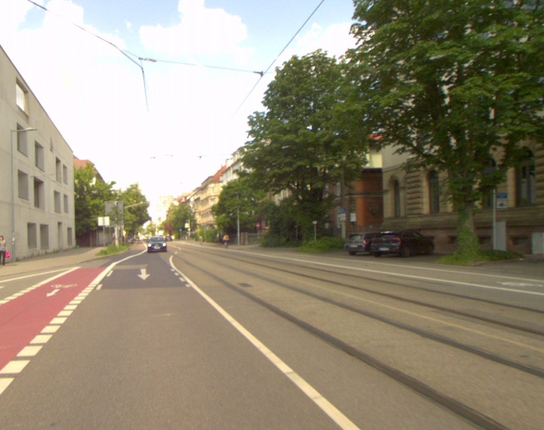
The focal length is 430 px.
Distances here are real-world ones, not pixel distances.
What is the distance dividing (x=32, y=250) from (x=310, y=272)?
2193 cm

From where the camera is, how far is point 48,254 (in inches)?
1283

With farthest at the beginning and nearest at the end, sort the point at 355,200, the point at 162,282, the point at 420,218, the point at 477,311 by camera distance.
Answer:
1. the point at 355,200
2. the point at 420,218
3. the point at 162,282
4. the point at 477,311

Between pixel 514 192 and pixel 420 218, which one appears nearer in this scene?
pixel 514 192

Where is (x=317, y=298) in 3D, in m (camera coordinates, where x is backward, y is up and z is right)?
(-10.99, -2.04, 0.94)

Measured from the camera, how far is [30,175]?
94.2 ft

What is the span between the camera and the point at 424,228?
33.1 meters

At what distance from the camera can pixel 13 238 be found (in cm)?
2409

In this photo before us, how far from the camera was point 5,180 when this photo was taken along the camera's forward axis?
75.4ft

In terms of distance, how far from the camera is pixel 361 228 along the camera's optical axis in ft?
143

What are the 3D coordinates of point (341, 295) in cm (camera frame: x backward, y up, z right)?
(-1155, -203, 154)

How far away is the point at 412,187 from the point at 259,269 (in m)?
19.0

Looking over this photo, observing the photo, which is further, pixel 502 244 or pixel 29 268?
pixel 502 244

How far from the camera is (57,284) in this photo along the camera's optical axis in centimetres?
1336

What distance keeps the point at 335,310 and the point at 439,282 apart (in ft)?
20.8

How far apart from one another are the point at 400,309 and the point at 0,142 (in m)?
23.3

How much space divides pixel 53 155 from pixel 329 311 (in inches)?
1402

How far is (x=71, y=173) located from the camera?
4703 cm

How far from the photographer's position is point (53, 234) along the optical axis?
35.7 metres

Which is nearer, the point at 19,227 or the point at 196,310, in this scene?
the point at 196,310

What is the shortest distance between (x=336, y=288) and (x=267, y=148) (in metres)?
22.2

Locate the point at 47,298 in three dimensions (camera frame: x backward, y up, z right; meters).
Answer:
(-10.24, -2.23, -6.01)

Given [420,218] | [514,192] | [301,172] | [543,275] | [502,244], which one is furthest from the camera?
[301,172]
